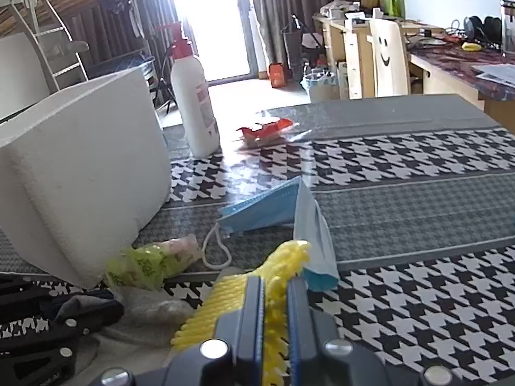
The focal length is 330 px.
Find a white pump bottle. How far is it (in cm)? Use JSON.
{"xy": [192, 107], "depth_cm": 41.6}
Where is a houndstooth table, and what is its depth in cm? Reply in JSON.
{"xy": [405, 169], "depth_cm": 35.8}
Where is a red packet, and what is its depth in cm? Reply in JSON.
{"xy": [263, 130], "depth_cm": 44.9}
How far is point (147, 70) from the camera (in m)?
3.22
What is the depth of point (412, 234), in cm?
27.1
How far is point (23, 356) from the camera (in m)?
0.13
